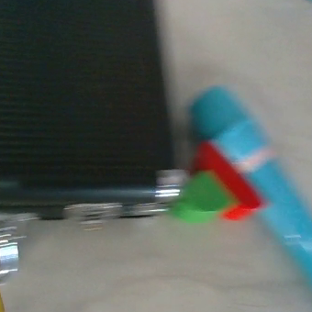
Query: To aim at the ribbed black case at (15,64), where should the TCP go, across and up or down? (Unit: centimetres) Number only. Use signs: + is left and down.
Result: 9.3, -3.3
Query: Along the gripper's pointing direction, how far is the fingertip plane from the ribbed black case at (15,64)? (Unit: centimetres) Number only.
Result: 14.6
